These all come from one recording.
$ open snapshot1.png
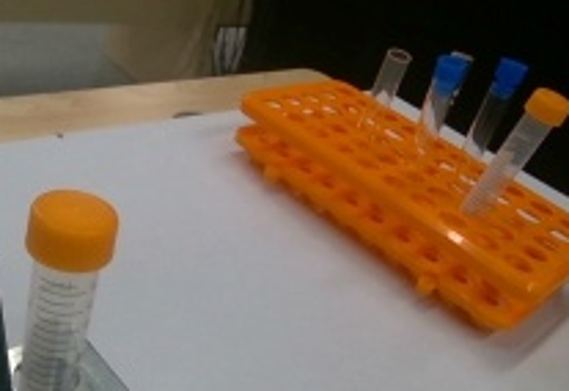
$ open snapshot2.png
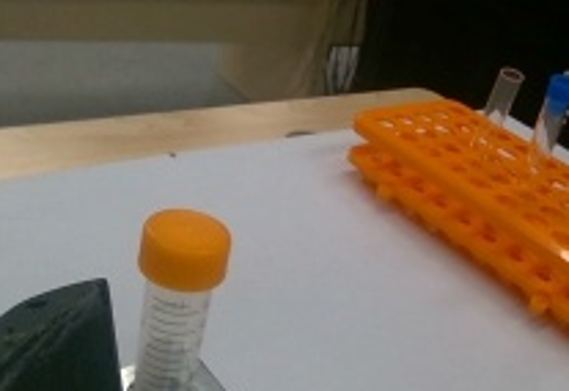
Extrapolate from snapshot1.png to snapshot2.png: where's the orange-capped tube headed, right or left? right
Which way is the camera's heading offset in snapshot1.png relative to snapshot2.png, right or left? right
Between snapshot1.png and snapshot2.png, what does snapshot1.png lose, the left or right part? left
